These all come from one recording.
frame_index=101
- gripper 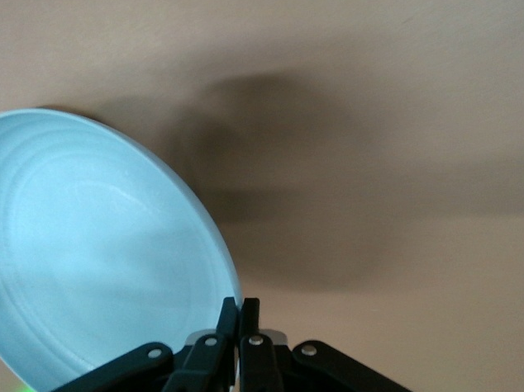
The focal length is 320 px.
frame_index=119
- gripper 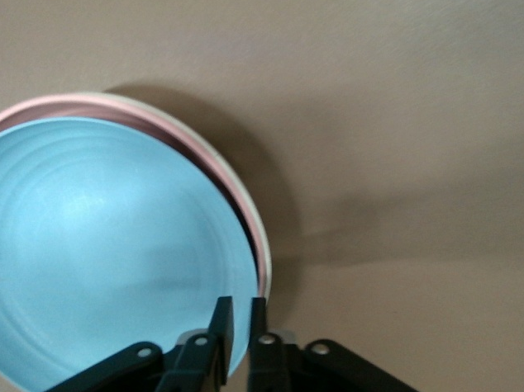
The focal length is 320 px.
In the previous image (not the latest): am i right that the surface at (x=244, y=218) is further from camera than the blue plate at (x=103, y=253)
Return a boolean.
true

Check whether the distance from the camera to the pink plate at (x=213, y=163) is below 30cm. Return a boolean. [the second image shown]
true

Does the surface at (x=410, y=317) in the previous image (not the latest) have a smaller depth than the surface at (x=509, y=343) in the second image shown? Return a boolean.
false

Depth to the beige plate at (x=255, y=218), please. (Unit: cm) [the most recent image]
16.4

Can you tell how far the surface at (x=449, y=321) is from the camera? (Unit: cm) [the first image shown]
29.2

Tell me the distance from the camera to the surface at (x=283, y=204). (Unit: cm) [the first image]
27.8

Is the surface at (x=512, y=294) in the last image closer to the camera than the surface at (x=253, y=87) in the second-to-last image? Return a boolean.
true

